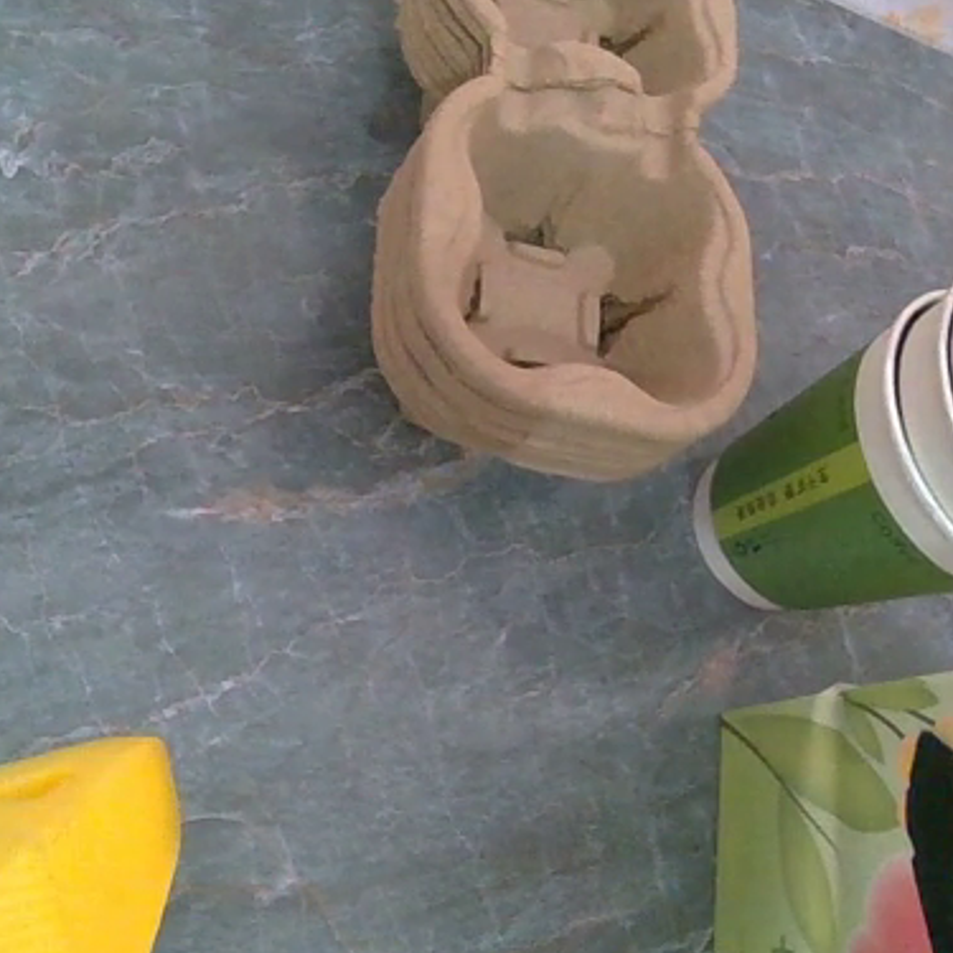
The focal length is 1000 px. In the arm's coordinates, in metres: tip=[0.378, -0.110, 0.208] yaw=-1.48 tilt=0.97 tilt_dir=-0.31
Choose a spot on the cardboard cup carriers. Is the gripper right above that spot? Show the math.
Cardboard cup carriers: at (562, 288)
Where the gripper would land: (172, 827)
Offset right in the image ≈ 0.093 m
Offset up in the image ≈ 0.159 m
Image right, in the arm's axes = (cos(yaw), sin(yaw)) = (cos(-1.48), sin(-1.48)) = (0.091, -0.996)
Image up, in the arm's axes = (-sin(yaw), cos(yaw)) = (0.996, 0.091)
Move = offset right × image right + offset up × image up = 0.093 × (0.091, -0.996) + 0.159 × (0.996, 0.091) = (0.167, -0.078) m
Goal = tip + move = (0.378, -0.110) + (0.167, -0.078) = (0.545, -0.188) m
Length of the move = √(0.167² + (-0.078)²) = 0.184 m
Lined up (within 0.02 m)? 0.184 ≥ 0.02, so no
